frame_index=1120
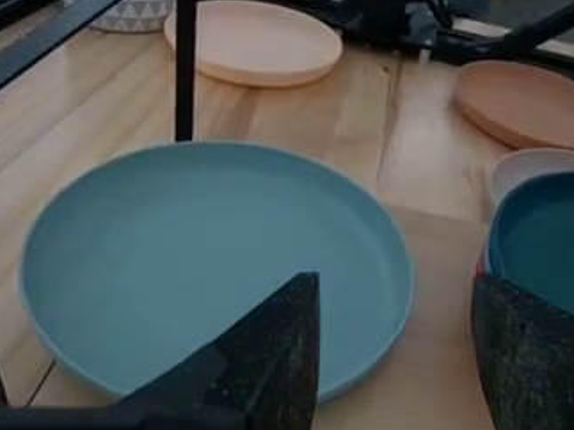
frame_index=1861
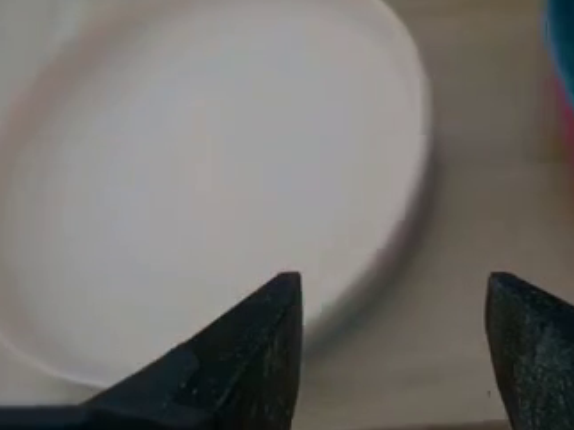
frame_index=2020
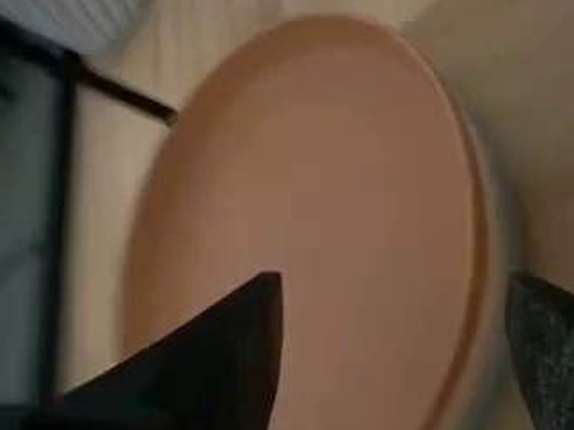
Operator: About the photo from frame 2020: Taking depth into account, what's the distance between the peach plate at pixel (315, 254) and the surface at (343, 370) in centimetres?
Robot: about 4.8 cm
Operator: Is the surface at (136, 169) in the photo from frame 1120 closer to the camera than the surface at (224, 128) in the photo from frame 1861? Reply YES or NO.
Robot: NO
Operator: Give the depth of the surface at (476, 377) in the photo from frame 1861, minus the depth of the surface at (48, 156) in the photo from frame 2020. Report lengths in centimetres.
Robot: -38.0 cm
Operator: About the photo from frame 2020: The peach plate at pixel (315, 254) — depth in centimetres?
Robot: about 22.8 cm
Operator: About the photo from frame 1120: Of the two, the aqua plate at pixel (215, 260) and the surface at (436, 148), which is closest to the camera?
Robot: the aqua plate at pixel (215, 260)
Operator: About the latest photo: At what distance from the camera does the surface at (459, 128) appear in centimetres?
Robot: about 16.0 cm
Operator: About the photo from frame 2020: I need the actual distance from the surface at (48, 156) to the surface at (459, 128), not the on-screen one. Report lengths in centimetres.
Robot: about 47.7 cm
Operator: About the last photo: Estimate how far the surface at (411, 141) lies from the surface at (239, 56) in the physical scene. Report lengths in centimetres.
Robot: about 10.0 cm
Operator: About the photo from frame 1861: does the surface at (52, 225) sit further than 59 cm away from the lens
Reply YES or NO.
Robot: NO
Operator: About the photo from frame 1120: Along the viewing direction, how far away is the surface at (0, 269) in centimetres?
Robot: about 34.0 cm
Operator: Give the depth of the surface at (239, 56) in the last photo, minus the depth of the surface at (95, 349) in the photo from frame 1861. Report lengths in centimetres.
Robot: 5.5 cm
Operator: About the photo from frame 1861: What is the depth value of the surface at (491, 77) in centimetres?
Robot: about 22.6 cm
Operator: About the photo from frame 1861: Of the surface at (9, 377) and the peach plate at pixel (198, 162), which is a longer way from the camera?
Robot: the surface at (9, 377)
